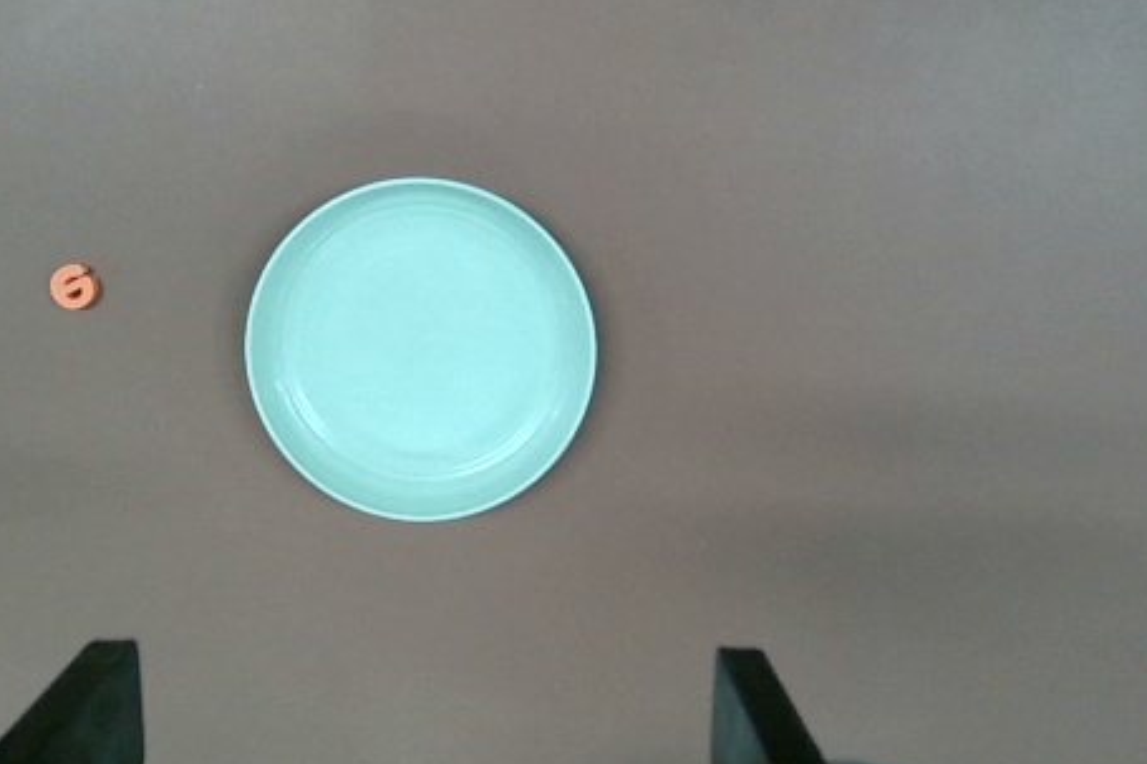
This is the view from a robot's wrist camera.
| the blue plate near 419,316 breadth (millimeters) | 199 |
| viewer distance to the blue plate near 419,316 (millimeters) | 569 |
